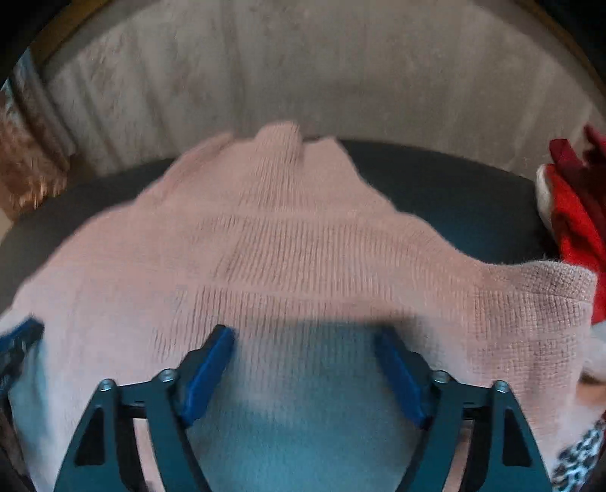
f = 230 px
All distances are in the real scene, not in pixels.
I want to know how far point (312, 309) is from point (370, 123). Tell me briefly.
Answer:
14.7 in
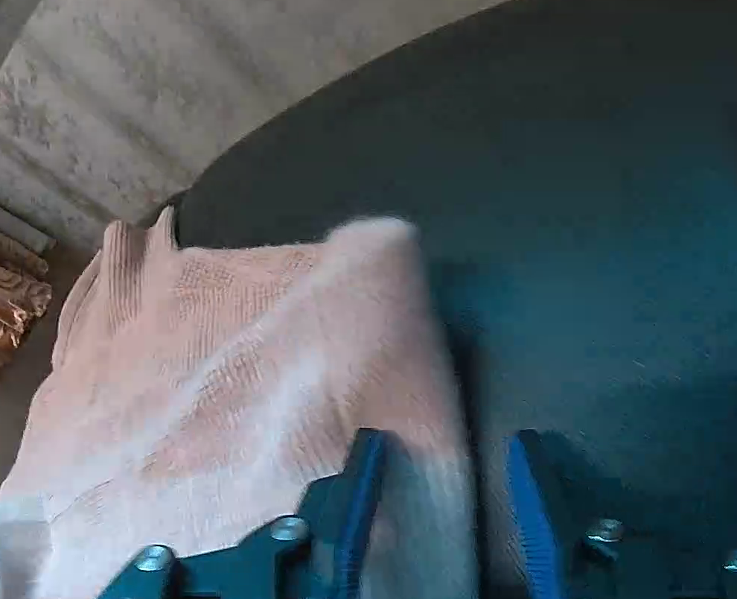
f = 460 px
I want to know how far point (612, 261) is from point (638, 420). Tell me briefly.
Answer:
2.2 in
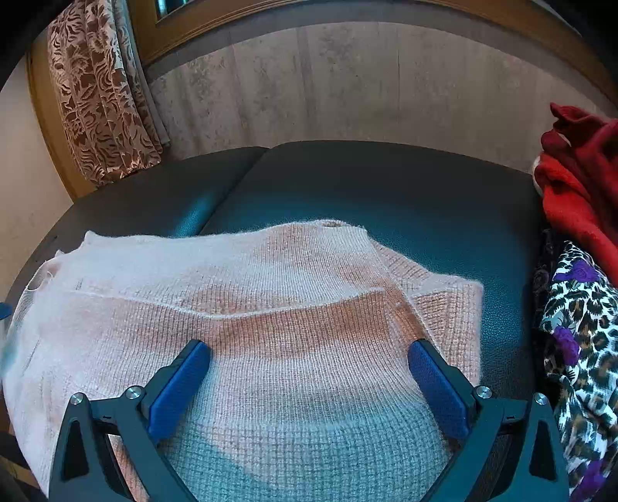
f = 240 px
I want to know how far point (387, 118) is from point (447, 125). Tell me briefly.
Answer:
5.8 in
